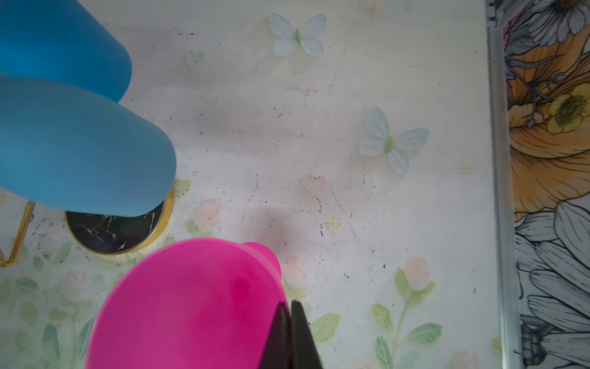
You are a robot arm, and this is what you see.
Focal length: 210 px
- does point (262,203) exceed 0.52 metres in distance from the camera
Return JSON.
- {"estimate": false}
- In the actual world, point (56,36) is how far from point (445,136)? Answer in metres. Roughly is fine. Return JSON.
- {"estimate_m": 0.47}
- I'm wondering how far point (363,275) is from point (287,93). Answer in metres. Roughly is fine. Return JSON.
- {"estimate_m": 0.30}
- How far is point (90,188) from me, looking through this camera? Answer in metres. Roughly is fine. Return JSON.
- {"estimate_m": 0.13}
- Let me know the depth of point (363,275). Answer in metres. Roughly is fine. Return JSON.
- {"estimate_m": 0.31}
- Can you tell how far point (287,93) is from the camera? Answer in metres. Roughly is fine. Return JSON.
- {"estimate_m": 0.35}
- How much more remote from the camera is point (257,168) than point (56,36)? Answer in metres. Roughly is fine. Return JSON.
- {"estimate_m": 0.19}
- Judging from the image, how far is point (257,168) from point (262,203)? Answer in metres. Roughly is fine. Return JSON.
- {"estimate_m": 0.05}
